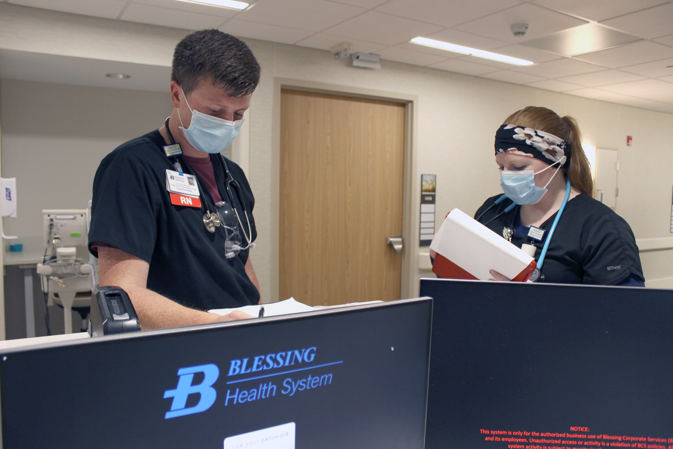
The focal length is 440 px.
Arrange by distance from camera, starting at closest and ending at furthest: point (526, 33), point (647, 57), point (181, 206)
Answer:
point (181, 206) → point (526, 33) → point (647, 57)

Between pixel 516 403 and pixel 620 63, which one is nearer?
pixel 516 403

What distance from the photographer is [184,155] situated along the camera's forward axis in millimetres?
1346

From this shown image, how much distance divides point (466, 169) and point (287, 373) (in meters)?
4.37

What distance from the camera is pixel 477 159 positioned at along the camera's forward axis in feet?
15.2

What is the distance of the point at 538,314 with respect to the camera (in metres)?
0.71

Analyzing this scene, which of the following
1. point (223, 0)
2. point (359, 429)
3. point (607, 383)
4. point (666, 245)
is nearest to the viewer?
point (359, 429)

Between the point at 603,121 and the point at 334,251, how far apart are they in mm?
4230

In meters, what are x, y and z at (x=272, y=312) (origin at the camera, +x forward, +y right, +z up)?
(1.08, -0.16, -0.22)

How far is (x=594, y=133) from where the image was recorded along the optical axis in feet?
18.5

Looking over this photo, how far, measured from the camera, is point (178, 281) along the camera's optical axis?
1.21 meters

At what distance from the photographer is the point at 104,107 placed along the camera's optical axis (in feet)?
13.4

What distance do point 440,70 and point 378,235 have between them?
68.6 inches

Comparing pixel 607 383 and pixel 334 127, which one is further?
pixel 334 127

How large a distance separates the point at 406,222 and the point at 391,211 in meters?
0.18

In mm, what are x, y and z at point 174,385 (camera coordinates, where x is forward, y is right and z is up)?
(449, -165, -164)

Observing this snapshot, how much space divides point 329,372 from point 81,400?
0.27m

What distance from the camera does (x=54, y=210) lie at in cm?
340

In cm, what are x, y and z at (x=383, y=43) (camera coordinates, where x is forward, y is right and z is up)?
(354, 38, 145)

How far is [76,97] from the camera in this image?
397cm

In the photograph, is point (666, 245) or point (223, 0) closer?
point (223, 0)

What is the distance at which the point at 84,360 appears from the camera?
15.9 inches

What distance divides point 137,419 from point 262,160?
3157 mm
